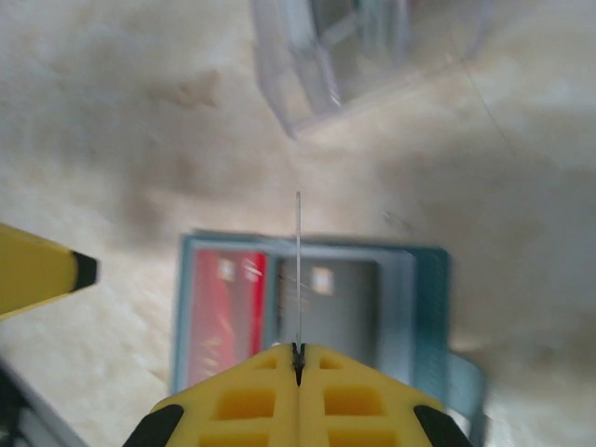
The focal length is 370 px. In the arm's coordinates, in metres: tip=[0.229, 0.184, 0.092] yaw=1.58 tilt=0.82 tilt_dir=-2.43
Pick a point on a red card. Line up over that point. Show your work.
Red card: pixel (228, 281)
Where the gripper would land: (395, 331)
Error right in the image ≈ -0.093 m
Error up in the image ≈ 0.020 m
Image right, in the arm's axes = (cos(yaw), sin(yaw)) = (cos(1.58), sin(1.58)) = (-0.009, 1.000)
Image up, in the arm's axes = (-sin(yaw), cos(yaw)) = (-1.000, -0.009)
Move = error right × image right + error up × image up = -0.093 × (-0.009, 1.000) + 0.020 × (-1.000, -0.009) = (-0.019, -0.093) m
Target = tip + move = (0.229, 0.184) + (-0.019, -0.093) = (0.210, 0.091) m
Distance to move = √((-0.019)² + (-0.093)²) = 0.095 m
Lined up before moving (within 0.02 m)? 0.095 ≥ 0.02, so no
